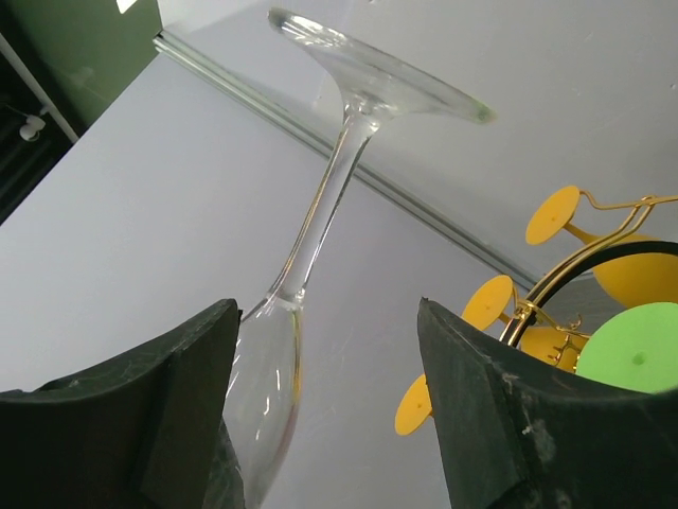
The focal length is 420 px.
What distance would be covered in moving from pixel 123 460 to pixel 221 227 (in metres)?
0.76

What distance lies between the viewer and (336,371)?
0.79m

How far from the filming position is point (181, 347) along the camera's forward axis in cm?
9.8

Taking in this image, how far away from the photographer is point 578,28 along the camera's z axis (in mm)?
426

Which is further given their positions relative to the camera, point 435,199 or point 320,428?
point 435,199

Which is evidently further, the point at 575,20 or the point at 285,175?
the point at 285,175

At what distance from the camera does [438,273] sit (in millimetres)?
878

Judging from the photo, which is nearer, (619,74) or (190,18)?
(619,74)

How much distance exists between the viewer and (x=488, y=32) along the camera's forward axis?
0.48 m

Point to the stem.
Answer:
(326,202)

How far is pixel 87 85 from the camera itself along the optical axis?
184.0cm

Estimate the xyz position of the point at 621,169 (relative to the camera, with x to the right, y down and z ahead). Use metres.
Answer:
(0.380, -0.119, 0.543)

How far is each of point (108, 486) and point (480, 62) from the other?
57.9 centimetres

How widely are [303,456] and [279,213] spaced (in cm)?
45.7

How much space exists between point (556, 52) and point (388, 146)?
1.142 feet

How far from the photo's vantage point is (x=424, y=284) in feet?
2.84

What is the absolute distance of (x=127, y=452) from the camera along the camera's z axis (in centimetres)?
7.0

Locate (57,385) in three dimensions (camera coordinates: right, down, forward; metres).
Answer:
(-0.050, 0.023, 0.075)
